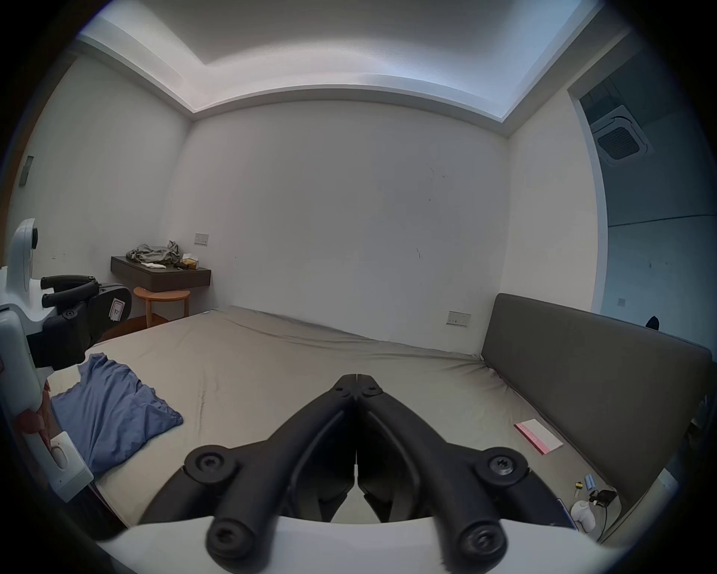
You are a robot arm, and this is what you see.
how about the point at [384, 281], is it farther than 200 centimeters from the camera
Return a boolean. false
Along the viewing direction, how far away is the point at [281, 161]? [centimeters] The point at [281, 161] sits about 141.0 centimeters away.
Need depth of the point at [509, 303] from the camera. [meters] 1.146 meters.
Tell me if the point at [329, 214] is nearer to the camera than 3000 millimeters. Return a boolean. true
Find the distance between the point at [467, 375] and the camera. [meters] I'd say 1.052 meters.
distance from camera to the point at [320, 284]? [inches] Looks like 57.6 inches.
